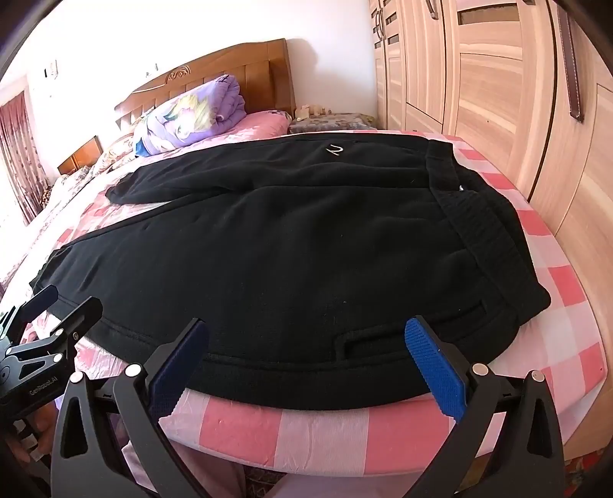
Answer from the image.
Q: Could you work out the distance between the surface at <119, 235> and the surface at <334, 312>?
A. 20.2 cm
B. 72.5 cm
C. 10.7 cm
D. 38.3 cm
A: D
Q: Report the depth difference of the surface at <299, 90> with respect to the surface at <119, 235>.
A. 55.0 cm
B. 110.9 cm
A: B
Q: Estimate the distance between the camera and the surface at <334, 312>.
A. 9.4 cm
B. 5.3 cm
C. 16.8 cm
A: C
Q: Please report the distance between the lens and the surface at <178, 203>.
A. 17.6 cm
B. 32.4 cm
C. 9.5 cm
A: B
Q: Give me the range from the camera to the surface at <440, 422>.
A. 5.6 cm
B. 10.3 cm
A: B
Q: Give me the range from the camera to the surface at <466, 373>.
A. 9.4 cm
B. 4.0 cm
C. 6.2 cm
A: C
Q: Are the camera and the surface at <254, 297> less than 12 cm apart?
A. Yes
B. No
A: B
